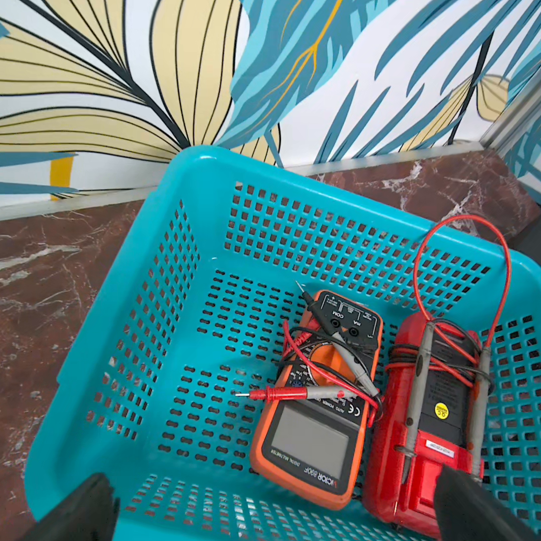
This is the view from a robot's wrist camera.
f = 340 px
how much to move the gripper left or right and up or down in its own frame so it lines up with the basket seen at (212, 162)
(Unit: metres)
Left by 0.052 metres, up by 0.054 metres.
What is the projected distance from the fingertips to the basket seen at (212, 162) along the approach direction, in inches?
Around 9.2 inches.
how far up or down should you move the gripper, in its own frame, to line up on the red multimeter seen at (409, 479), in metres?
Down by 0.145 metres.
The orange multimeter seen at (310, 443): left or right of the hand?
Right.
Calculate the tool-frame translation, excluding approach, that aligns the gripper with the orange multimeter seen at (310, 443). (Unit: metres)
Right by 0.027 metres, down by 0.123 metres.
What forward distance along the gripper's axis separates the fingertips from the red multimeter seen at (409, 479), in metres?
Around 0.106 metres.
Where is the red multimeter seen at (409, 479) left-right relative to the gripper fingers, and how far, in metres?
Right by 0.102 metres.
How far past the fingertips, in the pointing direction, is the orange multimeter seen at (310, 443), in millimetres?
Around 118 millimetres.
